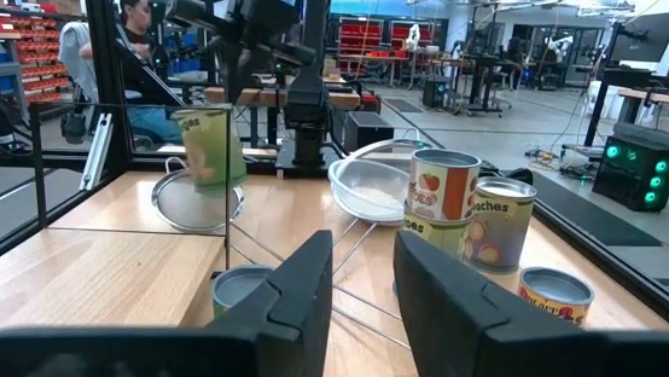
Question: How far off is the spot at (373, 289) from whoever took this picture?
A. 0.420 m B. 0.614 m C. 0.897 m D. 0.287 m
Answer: A.

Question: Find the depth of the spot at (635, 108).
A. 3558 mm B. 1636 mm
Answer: A.

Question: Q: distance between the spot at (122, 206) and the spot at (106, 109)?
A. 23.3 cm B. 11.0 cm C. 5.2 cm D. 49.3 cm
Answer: A.

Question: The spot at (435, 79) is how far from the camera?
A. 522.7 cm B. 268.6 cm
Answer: A.

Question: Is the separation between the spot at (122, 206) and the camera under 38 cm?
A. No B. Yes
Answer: A.

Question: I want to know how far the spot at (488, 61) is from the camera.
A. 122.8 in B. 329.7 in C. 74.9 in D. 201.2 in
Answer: D.

